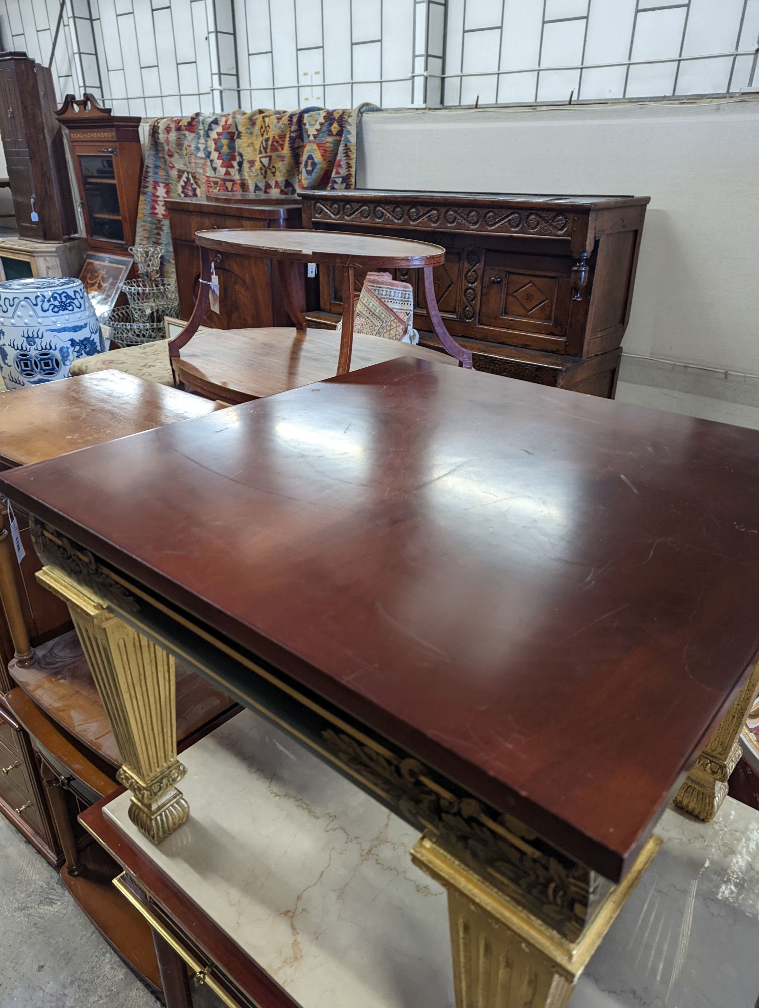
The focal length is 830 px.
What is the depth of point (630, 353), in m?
3.158
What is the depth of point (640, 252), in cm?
302.0
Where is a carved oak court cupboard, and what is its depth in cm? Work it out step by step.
Location: (508, 274)
Edges: (306, 217), (629, 311)
Span in pixels = sqrt((629 - 306)**2 + (311 - 217)**2) = 336 px
Actual span ~ 113.8 cm
Distance from the camera = focal length * actual span / span in pixels = 830 * 113.8 / 336 = 281.1 cm
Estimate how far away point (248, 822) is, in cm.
146.6
